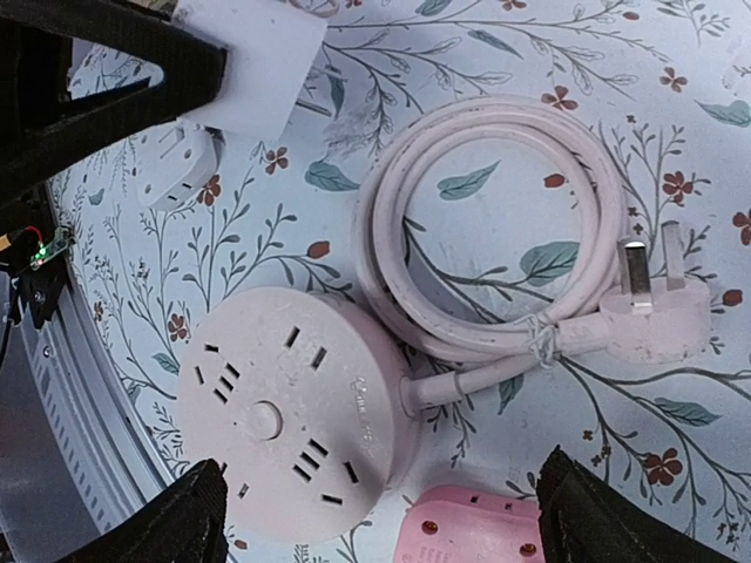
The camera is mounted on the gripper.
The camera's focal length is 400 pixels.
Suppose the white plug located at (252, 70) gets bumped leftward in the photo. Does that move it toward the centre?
no

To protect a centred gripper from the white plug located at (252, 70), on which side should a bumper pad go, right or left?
left

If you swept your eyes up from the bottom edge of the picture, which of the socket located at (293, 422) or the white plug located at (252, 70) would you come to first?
the socket

